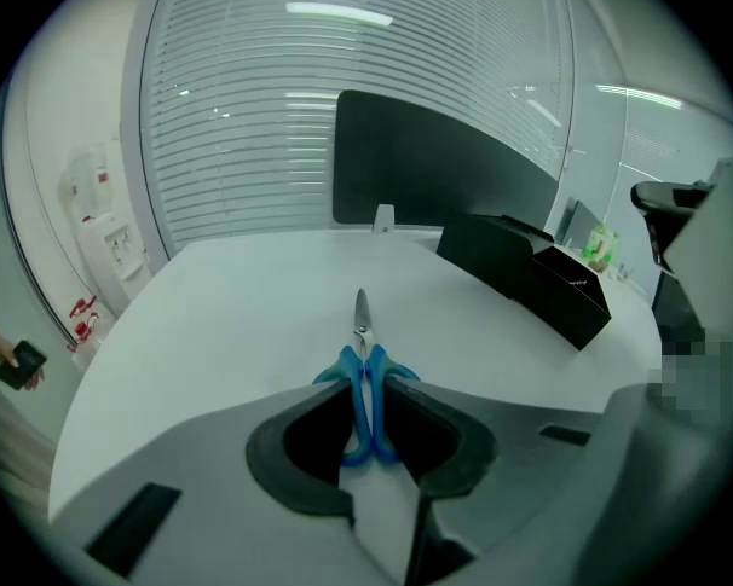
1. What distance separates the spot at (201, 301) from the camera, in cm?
15.9cm, roughly.
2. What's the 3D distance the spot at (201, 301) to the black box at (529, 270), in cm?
Looks like 38.8cm.
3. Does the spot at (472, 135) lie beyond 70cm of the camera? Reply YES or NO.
NO.
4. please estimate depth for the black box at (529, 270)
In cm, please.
About 18.4cm.
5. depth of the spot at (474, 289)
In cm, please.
About 22.5cm from the camera.
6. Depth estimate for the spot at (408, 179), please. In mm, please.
It's about 313mm away.
